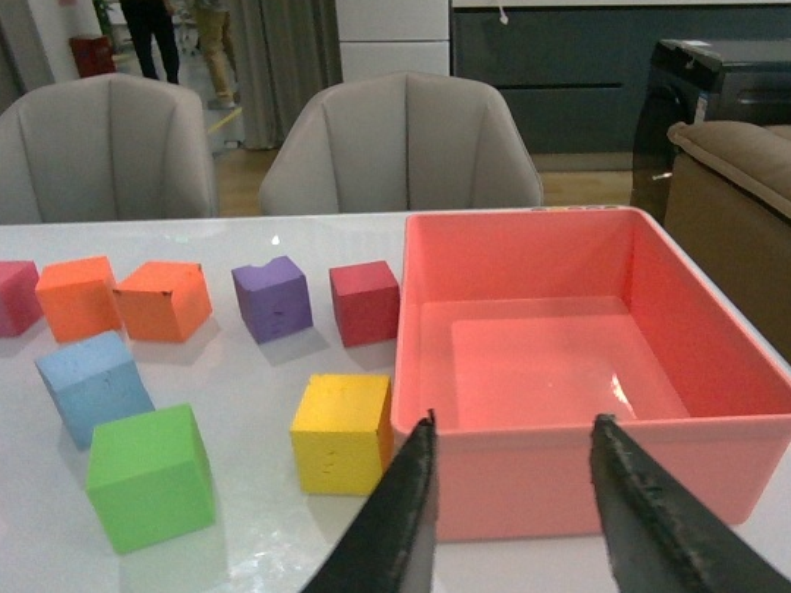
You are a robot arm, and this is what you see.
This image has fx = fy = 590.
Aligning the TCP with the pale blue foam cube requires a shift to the left.
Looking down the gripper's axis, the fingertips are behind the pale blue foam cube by twenty-seven centimetres.
